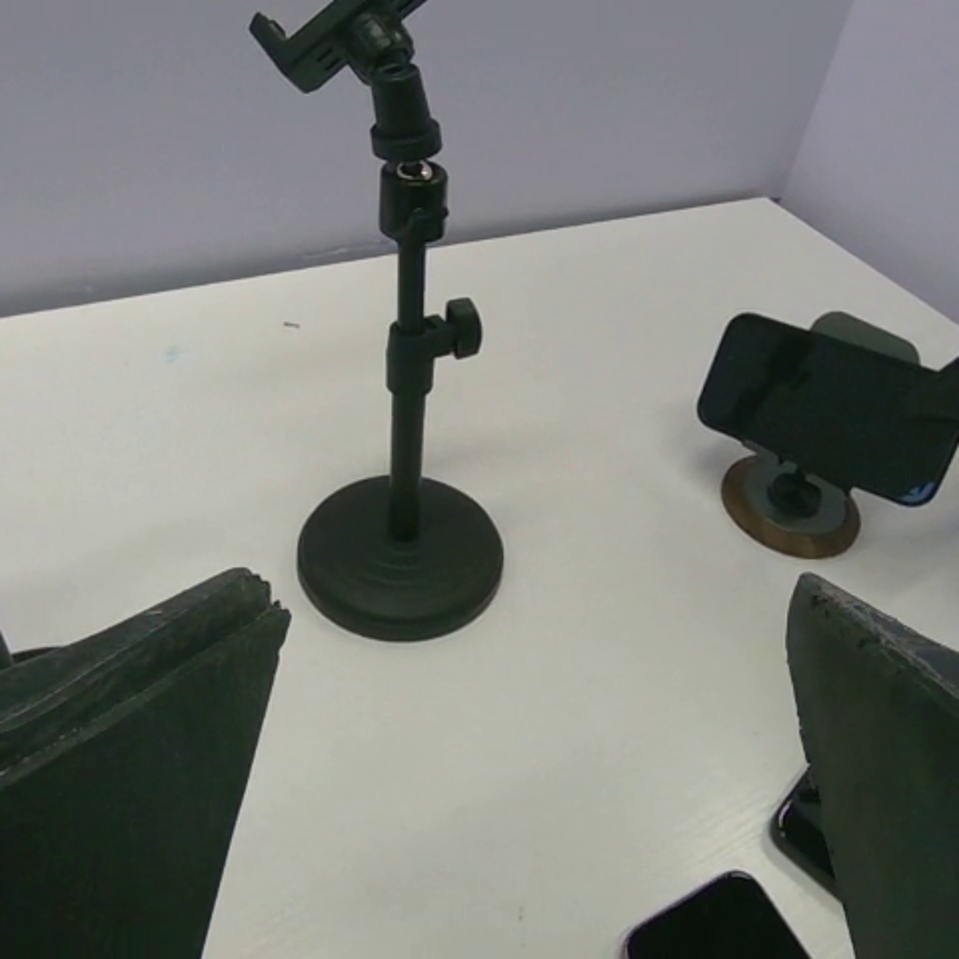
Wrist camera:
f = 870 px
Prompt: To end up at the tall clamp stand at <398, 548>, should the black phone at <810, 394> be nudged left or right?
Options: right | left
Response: left

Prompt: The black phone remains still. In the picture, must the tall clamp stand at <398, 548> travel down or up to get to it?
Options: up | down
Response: up

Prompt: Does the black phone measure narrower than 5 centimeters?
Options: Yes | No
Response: No

